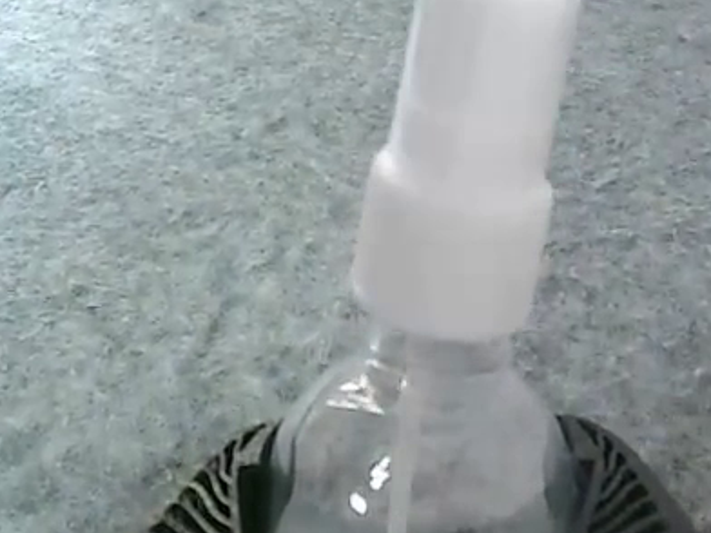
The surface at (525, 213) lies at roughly 9.9 centimetres from the camera.
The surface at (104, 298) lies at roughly 30.3 centimetres from the camera.
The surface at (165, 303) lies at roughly 30.1 centimetres from the camera.
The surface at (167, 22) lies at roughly 44.0 centimetres from the camera.
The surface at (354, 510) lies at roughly 11.4 centimetres from the camera.
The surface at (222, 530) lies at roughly 10.4 centimetres from the camera.
